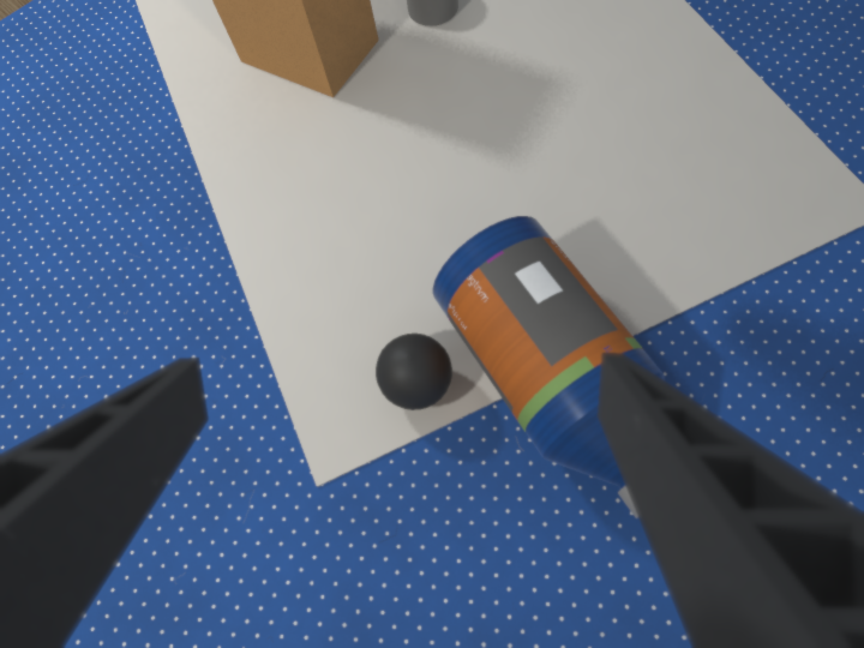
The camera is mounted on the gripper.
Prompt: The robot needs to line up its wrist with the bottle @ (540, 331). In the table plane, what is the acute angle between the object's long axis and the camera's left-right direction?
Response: 59 deg.

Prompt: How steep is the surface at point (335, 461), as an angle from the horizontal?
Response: 0 deg.

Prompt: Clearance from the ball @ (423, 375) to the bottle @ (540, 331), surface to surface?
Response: 0.010 meters.

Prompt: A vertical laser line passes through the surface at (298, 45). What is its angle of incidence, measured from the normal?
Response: 90 deg.

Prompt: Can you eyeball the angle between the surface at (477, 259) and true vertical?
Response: 68 deg.

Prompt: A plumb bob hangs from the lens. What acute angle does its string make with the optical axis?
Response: 25 deg.

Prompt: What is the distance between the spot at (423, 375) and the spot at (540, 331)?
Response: 0.064 meters.

